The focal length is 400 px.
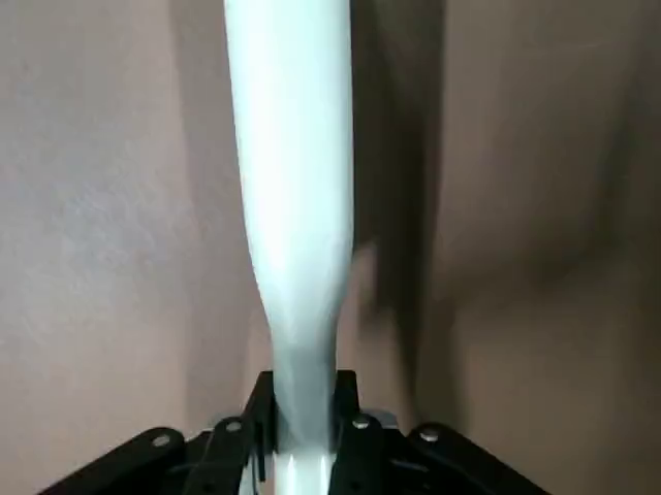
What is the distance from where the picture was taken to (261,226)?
0.368ft

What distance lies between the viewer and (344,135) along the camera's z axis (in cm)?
11.0

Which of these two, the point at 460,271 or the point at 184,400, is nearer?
the point at 460,271

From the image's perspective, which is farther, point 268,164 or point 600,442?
point 600,442

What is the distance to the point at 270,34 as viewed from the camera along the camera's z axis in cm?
9.9

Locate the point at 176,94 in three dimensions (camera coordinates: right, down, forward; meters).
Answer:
(-0.073, -0.072, 0.186)

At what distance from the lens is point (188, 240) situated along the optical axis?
7.92 inches

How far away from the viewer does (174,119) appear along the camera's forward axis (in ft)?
0.62

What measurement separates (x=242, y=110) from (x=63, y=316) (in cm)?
17.6

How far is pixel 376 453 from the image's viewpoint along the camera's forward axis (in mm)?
93

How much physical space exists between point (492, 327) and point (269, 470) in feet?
0.43

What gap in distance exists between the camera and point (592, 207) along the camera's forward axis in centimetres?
19.1

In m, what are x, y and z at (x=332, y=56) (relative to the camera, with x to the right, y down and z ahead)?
(0.000, -0.050, 0.104)

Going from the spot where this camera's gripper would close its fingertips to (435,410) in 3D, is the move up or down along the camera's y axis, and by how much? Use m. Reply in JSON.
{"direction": "down", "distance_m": 0.034}

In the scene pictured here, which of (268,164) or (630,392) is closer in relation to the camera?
(268,164)

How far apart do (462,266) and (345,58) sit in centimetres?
12.7

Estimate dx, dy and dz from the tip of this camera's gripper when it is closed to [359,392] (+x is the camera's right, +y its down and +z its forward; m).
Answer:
(0.024, 0.023, 0.061)

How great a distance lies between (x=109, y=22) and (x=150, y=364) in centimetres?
17.1

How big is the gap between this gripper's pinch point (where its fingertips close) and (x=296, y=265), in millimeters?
66

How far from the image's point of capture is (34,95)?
7.41 inches

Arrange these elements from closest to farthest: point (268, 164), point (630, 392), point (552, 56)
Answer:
point (268, 164), point (552, 56), point (630, 392)

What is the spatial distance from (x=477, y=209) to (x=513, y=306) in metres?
0.05

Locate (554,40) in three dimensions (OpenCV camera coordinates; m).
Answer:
(0.099, -0.093, 0.177)

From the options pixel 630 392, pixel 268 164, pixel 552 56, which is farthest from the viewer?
pixel 630 392

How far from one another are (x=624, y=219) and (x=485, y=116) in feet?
0.28

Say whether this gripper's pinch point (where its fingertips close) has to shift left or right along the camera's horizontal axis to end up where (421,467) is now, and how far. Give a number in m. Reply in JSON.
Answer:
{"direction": "right", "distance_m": 0.031}

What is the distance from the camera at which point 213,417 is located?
0.22m
